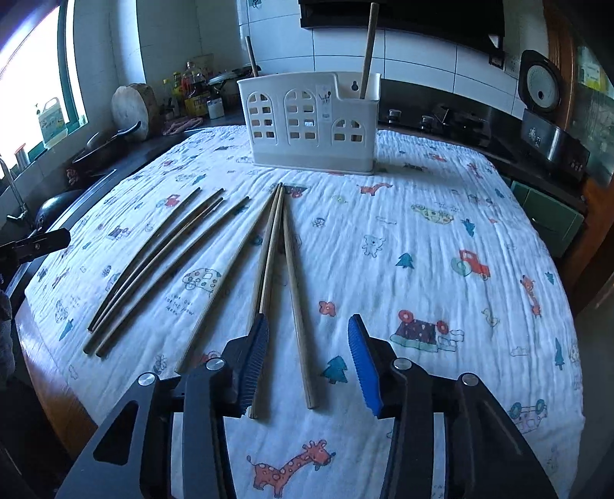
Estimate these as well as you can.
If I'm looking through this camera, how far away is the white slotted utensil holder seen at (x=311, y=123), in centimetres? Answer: 27.3 centimetres.
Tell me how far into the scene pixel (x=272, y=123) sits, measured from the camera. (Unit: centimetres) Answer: 28.9 centimetres.
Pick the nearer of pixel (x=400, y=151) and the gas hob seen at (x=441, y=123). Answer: Pixel (x=400, y=151).
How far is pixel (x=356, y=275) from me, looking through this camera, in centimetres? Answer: 18.5 centimetres.
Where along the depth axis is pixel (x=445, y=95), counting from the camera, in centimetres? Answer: 72.5 centimetres.
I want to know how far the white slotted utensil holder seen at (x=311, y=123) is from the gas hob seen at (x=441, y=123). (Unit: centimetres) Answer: 67.3 centimetres.
